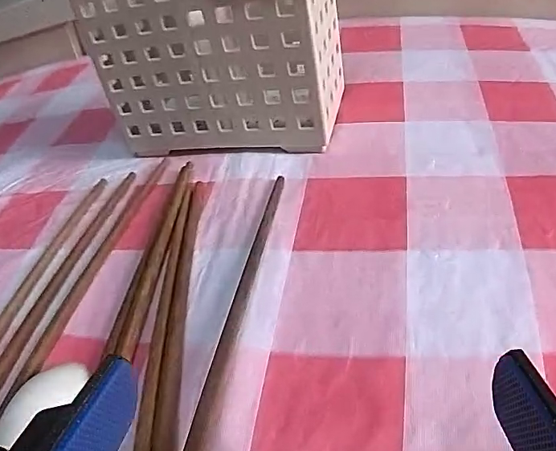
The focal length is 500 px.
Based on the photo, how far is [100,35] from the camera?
27.5cm

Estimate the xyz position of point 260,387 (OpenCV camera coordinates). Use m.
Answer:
(-0.007, 0.064, 0.191)

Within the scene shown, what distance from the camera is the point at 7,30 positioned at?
0.500 m

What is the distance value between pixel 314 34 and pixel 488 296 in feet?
0.512

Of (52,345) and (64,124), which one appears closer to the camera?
(52,345)

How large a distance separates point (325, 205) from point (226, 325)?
0.088m

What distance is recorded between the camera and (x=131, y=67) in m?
0.283

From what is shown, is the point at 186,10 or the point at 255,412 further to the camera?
the point at 186,10

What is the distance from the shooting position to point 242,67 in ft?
0.876

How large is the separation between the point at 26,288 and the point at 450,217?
23.5 cm

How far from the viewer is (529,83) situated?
322 millimetres

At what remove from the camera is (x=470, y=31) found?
0.403 m

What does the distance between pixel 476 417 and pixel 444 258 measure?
0.266 ft

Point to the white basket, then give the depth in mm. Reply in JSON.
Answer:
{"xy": [214, 51], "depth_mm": 264}

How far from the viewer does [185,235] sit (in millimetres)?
262

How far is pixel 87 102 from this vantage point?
0.433 m

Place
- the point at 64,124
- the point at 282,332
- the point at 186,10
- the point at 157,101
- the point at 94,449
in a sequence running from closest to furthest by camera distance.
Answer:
the point at 94,449
the point at 282,332
the point at 186,10
the point at 157,101
the point at 64,124

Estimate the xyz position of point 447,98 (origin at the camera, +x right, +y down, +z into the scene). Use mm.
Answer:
(117, -89, 323)
